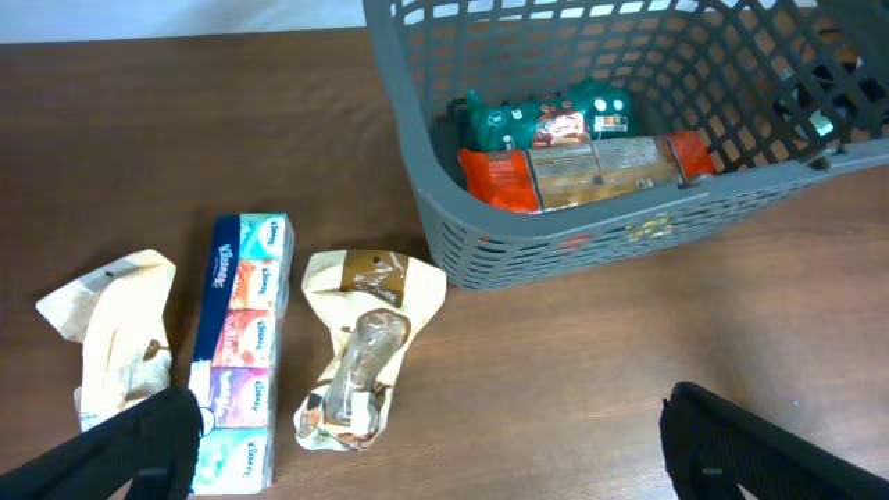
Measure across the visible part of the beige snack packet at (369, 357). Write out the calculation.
Physical span ~ 19.3 cm
Endpoints: (365, 449), (375, 251)
Span in the image = sqrt((375 - 365)**2 + (449 - 251)**2) = 198 px
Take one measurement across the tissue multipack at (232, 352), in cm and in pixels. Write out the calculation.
Physical span ~ 7.4 cm
Endpoints: (195, 349), (276, 357)
Span in the image = sqrt((276 - 195)**2 + (357 - 349)**2) = 81 px
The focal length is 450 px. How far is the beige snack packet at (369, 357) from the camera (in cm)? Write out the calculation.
Distance from the camera = focal length * physical span / span in the image = 450 * 19.3 / 198 = 43.9 cm
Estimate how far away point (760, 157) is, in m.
0.502
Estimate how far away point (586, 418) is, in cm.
48.3
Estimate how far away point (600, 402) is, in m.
0.491
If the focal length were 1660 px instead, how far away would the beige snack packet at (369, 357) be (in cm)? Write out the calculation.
Distance from the camera = focal length * physical span / span in the image = 1660 * 19.3 / 198 = 161.8 cm
